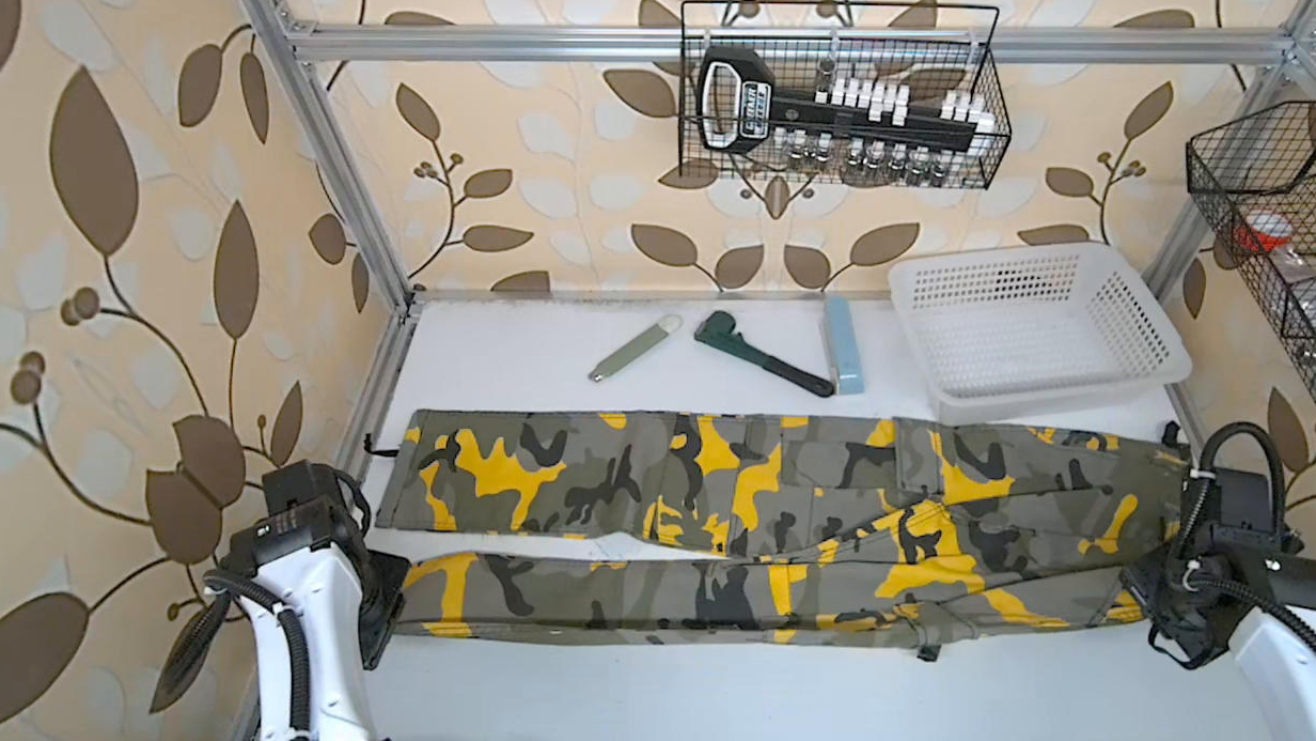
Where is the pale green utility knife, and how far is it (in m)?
(632, 349), 1.164 m
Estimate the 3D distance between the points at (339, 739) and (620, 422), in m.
0.68
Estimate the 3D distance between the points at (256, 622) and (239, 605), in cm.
2.3
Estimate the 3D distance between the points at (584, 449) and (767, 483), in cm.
25.0
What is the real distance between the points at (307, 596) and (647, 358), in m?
0.69
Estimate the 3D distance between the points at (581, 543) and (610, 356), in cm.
29.7
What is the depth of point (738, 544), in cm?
96.4
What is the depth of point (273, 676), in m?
0.46
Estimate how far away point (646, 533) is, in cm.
97.3
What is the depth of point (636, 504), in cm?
97.9
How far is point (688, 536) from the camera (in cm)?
97.5
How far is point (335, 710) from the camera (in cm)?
44.3
